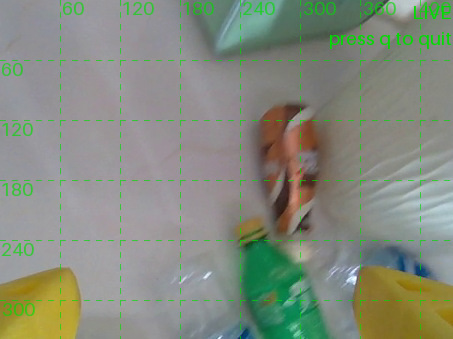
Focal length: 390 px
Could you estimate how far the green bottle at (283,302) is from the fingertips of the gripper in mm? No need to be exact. approximately 266mm
